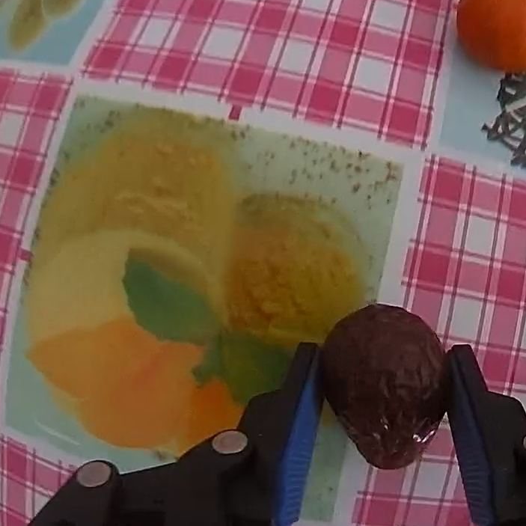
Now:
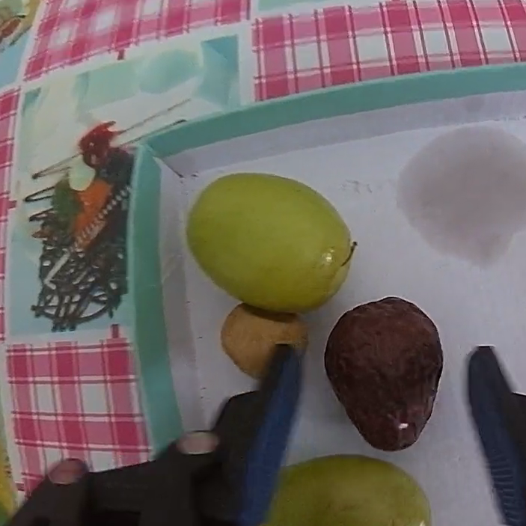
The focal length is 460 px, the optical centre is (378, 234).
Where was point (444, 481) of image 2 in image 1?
out of view
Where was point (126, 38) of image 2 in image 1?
out of view
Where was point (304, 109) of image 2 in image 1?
out of view
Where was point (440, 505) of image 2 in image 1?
out of view
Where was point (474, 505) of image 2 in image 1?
out of view
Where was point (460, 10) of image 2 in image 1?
out of view
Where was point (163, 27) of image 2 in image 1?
out of view
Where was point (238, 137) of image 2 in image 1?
out of view
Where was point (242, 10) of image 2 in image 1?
out of view
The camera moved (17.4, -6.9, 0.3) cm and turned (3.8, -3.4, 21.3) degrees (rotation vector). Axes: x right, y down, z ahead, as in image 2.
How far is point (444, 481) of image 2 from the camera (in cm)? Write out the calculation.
In image 1: out of view, so can't triangulate
Depth ≈ 13.7 cm
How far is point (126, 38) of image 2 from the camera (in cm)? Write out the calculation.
In image 1: out of view, so can't triangulate
Depth ≈ 17.4 cm
